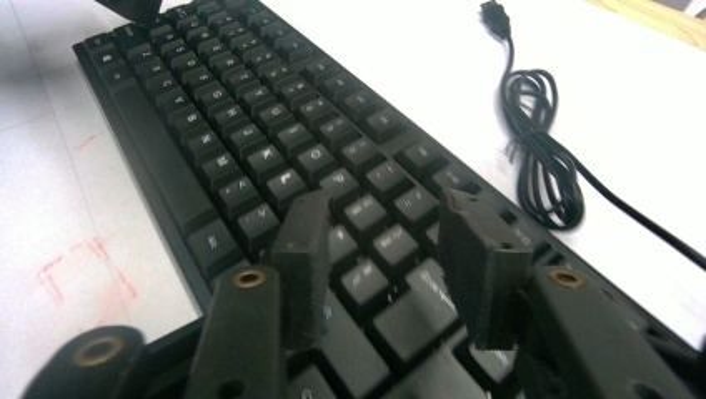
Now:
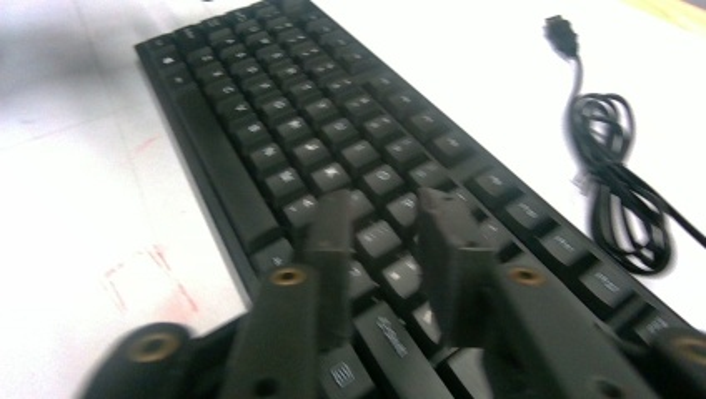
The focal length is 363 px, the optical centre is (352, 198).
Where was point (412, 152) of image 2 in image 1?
[344, 131]
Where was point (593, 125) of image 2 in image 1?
[521, 99]
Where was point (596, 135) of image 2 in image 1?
[524, 108]
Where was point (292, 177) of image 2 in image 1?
[227, 160]
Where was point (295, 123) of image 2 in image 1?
[232, 111]
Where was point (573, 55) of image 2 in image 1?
[506, 37]
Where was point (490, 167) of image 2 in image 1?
[419, 140]
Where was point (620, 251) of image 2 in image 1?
[543, 212]
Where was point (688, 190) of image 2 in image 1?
[607, 154]
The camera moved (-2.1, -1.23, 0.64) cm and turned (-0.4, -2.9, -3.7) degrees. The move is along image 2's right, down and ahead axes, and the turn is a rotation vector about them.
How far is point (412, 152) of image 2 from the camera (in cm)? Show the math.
Same point in image 1: (344, 131)
Lens distortion: small
Corrected for the turn = (344, 131) rotated by (0.4, 2.9, 3.7) degrees = (367, 129)
Shift in x = 367 - 412 = -45 px
Pixels from centre = 367 - 352 = 15 px
Depth = (focal length * move right - pixels from centre * move ahead) / shift = (363 * (-2.1) - 15 * 0.64) / (-45) = (-762.3 - 9.6) / (-45) = -771.9 / (-45) = 17.2 cm
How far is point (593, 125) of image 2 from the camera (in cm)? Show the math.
Same point in image 1: (521, 99)
Lens distortion: small
Corrected for the turn = (521, 99) rotated by (0.4, 2.9, 3.7) degrees = (551, 106)
Shift in x = 551 - 593 = -42 px
Pixels from centre = 551 - 352 = 199 px
Depth = (focal length * move right - pixels from centre * move ahead) / shift = (363 * (-2.1) - 199 * 0.64) / (-42) = (-762.3 - 127.36) / (-42) = -889.66 / (-42) = 21.2 cm
